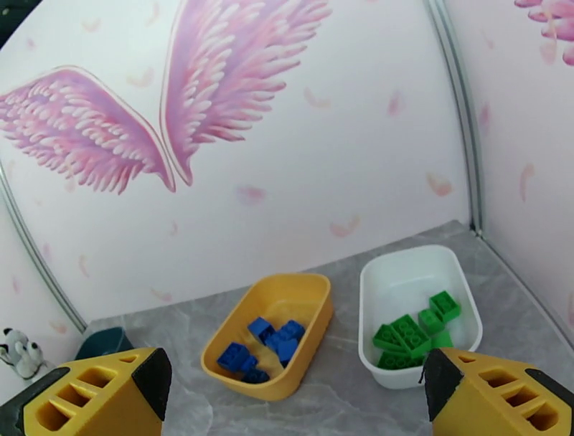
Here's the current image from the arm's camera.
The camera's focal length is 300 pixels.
(1) How far does the camera sit from the point at 222,224?
Solution: Its depth is about 0.63 meters.
(2) Is the point at 293,41 further away from the camera than the point at 224,204? Reply YES or NO.
Solution: NO
(3) How far away from the viewer does the point at 210,272 sit?
Solution: Maybe 0.68 meters.
(4) Could you figure out which of the point at 339,48 and the point at 269,411 is farther away?
Solution: That would be the point at 339,48.
(5) I want to know how far the point at 413,345 is from the camera.
Solution: About 0.34 meters from the camera.
